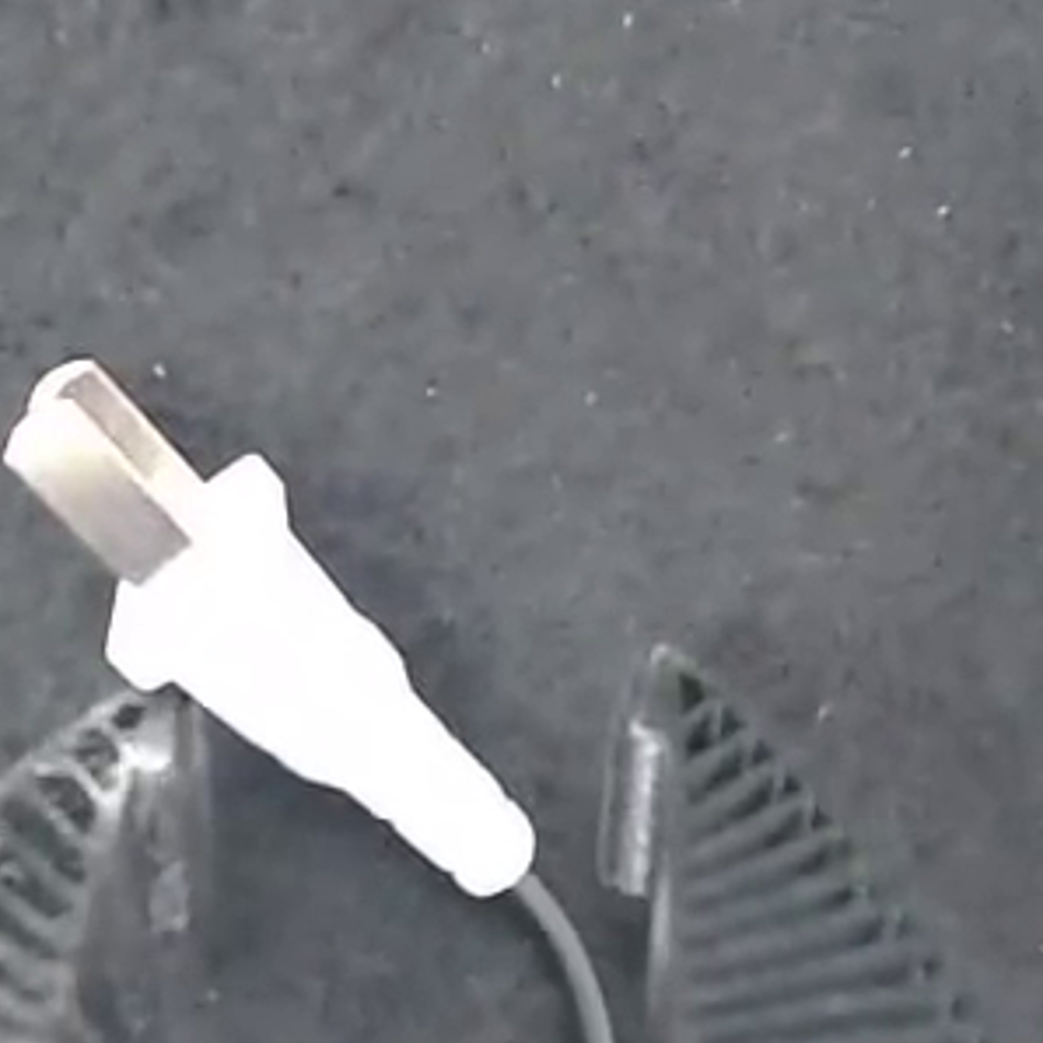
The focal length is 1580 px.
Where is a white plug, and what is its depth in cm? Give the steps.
Position in the image: (225, 610)
Opposite edges: (50, 372), (373, 813)
Span in the image = sqrt((373 - 50)^2 + (813 - 372)^2) = 547 px
Physical span ≈ 4.2 cm
Depth = focal length * physical span / span in the image = 1580 * 4.2 / 547 = 12.1 cm
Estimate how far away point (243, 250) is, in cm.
12.9
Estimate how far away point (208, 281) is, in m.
0.13
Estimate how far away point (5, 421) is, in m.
0.13
